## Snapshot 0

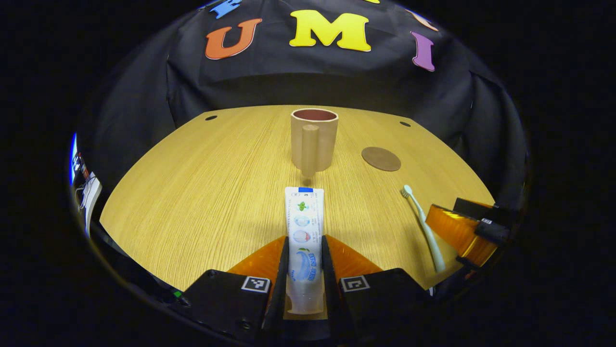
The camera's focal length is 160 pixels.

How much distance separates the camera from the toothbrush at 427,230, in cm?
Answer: 15.1 cm
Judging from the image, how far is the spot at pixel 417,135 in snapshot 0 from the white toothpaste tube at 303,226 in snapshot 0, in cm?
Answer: 53.6 cm
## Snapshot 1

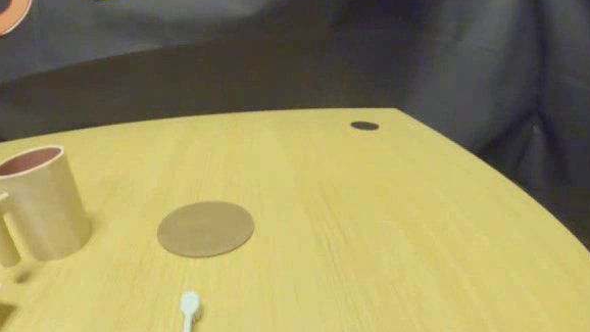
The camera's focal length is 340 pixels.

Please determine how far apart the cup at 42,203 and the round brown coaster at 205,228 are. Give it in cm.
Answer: 14.3 cm
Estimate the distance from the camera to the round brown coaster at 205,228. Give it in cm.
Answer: 27.5 cm
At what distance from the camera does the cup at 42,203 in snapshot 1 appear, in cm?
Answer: 19.2 cm
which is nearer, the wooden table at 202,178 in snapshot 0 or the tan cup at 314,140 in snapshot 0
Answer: the tan cup
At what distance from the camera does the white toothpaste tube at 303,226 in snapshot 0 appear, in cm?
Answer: 13.8 cm
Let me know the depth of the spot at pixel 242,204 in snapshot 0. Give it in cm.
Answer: 19.4 cm
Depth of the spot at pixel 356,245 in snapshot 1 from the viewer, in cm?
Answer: 26.0 cm
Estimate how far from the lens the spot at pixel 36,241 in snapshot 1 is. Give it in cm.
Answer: 19.7 cm
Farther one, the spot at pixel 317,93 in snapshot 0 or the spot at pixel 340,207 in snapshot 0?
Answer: the spot at pixel 317,93 in snapshot 0
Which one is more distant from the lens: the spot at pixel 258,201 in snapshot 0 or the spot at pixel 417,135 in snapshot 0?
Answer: the spot at pixel 417,135 in snapshot 0
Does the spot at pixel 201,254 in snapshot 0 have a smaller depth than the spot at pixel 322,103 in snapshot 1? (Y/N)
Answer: Y
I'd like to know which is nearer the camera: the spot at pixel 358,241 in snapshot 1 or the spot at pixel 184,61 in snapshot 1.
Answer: the spot at pixel 358,241 in snapshot 1
